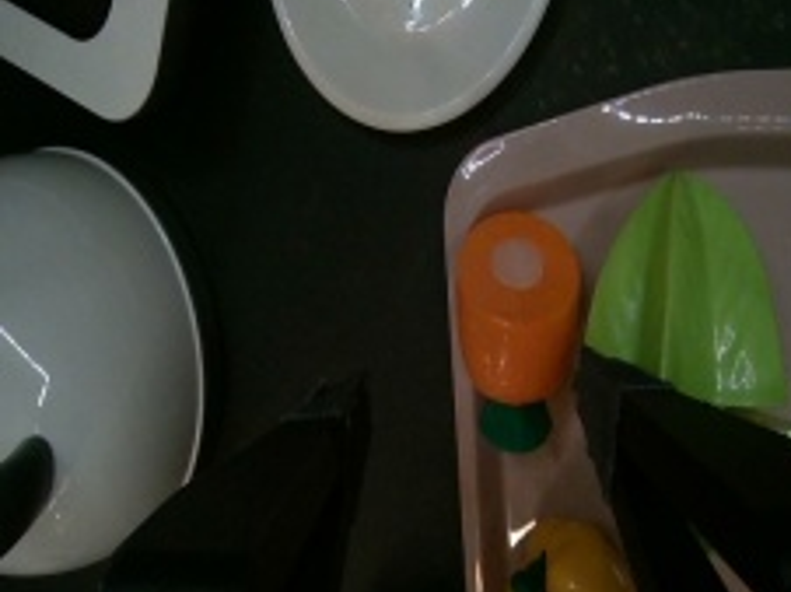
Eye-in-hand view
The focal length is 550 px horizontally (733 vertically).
Prompt: Of right or left, which half of the picture lacks the carrot? Answer in JSON.
Response: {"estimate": "left"}

Prompt: In a top-bottom mirrored copy of this photo, which side shows the carrot, right or left? Answer in JSON.
Response: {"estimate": "right"}

